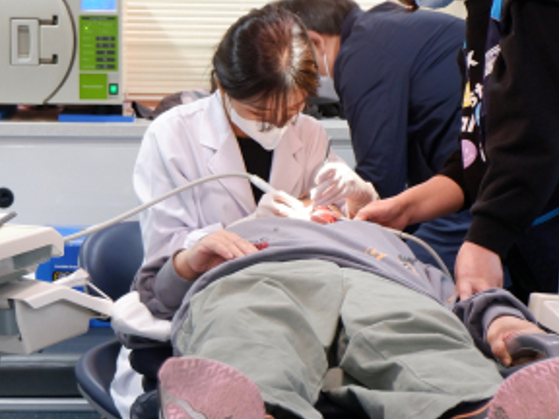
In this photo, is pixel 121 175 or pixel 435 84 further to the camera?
pixel 121 175

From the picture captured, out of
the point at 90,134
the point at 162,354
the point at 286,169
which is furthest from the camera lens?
the point at 90,134

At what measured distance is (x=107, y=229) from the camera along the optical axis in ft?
7.60

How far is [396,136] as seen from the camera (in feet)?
7.80

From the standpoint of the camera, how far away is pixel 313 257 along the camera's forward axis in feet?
5.35

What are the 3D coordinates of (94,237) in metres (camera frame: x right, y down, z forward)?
(-0.42, 0.06, 2.26)

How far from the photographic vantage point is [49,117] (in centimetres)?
347

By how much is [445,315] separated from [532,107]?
39 centimetres

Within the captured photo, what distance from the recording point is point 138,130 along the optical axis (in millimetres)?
3315

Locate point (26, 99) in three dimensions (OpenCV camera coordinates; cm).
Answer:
(-85, -37, 338)

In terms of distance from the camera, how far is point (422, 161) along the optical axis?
2.47 m

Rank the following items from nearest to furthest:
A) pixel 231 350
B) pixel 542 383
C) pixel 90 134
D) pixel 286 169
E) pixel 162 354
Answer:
pixel 542 383, pixel 231 350, pixel 162 354, pixel 286 169, pixel 90 134

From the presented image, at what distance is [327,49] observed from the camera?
2.56 m

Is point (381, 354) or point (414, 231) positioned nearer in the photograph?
point (381, 354)

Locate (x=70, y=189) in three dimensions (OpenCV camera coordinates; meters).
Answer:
(-0.69, -0.07, 3.35)

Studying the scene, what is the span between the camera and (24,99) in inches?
133

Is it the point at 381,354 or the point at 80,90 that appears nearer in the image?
the point at 381,354

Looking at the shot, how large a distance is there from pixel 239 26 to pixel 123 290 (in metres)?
0.65

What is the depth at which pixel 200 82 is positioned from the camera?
393 cm

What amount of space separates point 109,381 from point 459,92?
43.3 inches

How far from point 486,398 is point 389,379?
0.64ft

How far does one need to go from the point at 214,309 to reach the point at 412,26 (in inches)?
49.3

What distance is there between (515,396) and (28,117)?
8.94 feet
